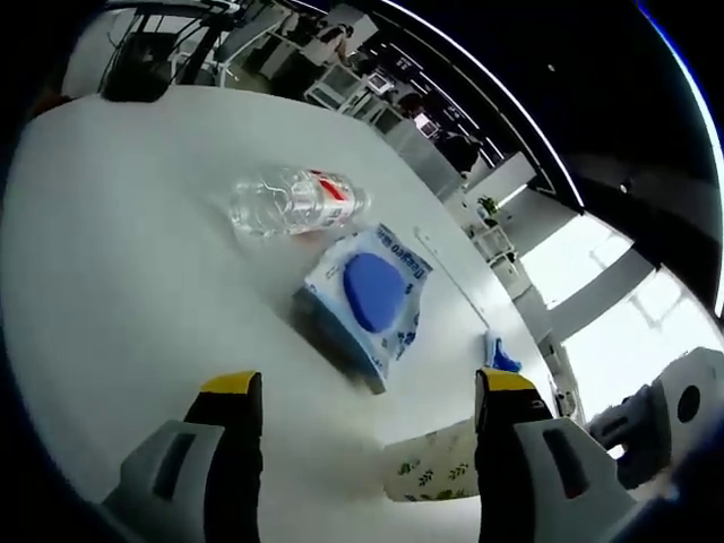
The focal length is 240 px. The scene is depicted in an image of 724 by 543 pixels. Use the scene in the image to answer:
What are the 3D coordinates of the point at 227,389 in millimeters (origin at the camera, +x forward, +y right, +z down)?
(77, -59, 51)

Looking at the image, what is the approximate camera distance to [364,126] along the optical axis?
851mm

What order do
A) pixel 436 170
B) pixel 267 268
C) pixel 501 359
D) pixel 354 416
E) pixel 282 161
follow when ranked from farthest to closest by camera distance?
pixel 436 170
pixel 501 359
pixel 282 161
pixel 267 268
pixel 354 416

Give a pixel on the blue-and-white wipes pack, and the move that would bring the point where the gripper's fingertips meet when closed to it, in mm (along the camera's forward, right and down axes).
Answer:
(368,300), offset (104, 1, -20)

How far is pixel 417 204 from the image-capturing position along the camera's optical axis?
2.099 feet

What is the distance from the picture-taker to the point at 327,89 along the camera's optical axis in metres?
2.081

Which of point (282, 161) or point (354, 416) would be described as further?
point (282, 161)

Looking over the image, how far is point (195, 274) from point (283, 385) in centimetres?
9.4

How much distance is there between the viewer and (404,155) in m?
1.018

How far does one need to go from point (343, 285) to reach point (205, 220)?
0.137 metres

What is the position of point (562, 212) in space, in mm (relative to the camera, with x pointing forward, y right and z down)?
(3594, 3950, -1153)

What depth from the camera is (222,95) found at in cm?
25.8

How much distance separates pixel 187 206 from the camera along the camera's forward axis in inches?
5.70

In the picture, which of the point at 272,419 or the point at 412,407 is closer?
the point at 272,419

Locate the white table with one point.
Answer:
[102, 283]

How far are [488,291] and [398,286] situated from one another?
0.558 meters

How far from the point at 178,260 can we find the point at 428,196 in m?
0.836

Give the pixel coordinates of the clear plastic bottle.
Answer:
(292, 201)

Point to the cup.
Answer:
(433, 462)

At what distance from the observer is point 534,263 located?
3409 millimetres

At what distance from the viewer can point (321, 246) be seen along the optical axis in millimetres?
244
